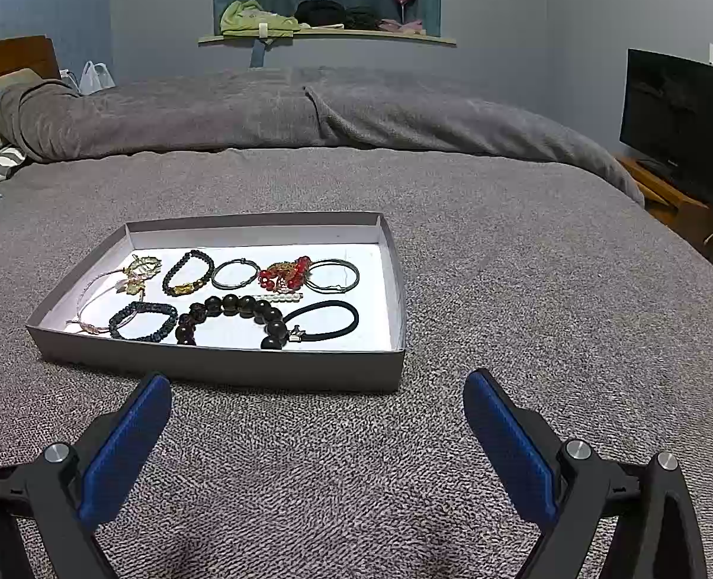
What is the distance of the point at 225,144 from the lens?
2.329 feet

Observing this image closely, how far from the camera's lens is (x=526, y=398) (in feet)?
0.70

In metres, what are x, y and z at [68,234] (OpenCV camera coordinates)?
(-0.406, -0.076, 0.396)

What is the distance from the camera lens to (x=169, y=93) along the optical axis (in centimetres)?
92.7

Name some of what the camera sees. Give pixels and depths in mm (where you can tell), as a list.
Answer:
- TV [686, 124]
- rolled grey duvet [259, 118]: 708 mm
- shallow grey tray [224, 370]: 210 mm
- black hair tie [324, 322]
- grey bedspread [318, 479]: 167 mm
- large black bead bracelet [235, 311]

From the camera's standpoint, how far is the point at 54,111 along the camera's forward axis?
2.432ft

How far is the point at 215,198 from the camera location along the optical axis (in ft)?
1.60

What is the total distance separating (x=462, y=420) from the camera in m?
0.20

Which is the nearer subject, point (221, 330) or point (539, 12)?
point (221, 330)

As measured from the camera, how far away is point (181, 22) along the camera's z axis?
1.64 metres

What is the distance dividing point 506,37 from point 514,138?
1847mm

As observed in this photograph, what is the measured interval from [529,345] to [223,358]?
0.713 ft

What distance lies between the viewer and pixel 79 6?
115.0 centimetres

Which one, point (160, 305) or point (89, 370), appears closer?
point (89, 370)

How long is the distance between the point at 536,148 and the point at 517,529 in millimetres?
778

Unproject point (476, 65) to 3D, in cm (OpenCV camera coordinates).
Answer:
(82.7, -143.5, 196.4)

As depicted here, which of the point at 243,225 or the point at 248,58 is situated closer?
the point at 243,225

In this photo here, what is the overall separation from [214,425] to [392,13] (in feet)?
9.84
